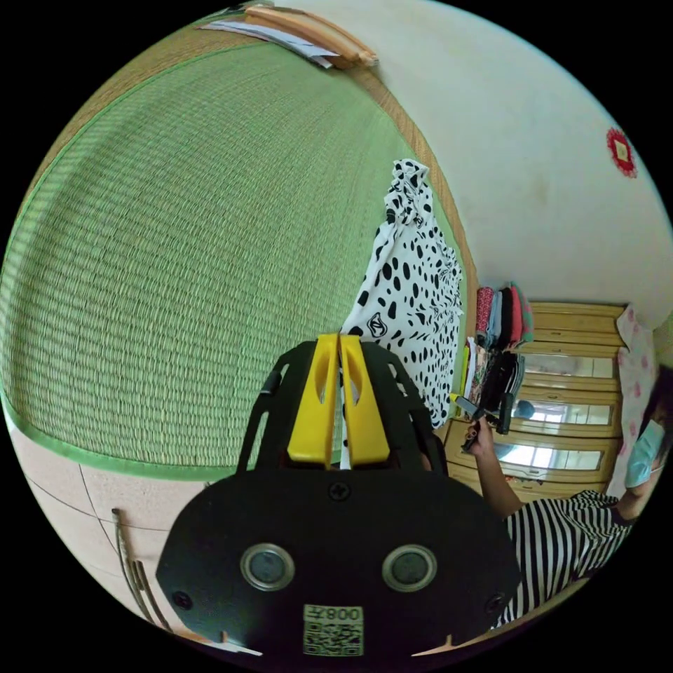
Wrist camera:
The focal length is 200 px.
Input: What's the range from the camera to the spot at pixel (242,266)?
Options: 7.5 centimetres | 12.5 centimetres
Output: 12.5 centimetres
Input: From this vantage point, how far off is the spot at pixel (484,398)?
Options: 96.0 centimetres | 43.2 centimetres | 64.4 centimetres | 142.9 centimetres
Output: 96.0 centimetres
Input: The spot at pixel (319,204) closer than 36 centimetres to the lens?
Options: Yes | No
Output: Yes
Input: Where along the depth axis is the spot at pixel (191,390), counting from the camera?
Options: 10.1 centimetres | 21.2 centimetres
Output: 10.1 centimetres
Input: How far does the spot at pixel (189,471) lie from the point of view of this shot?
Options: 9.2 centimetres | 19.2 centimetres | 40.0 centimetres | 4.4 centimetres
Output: 9.2 centimetres
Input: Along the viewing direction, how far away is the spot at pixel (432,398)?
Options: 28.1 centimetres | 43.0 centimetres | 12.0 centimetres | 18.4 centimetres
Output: 43.0 centimetres
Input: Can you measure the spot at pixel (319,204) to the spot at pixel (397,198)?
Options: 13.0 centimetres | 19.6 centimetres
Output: 19.6 centimetres
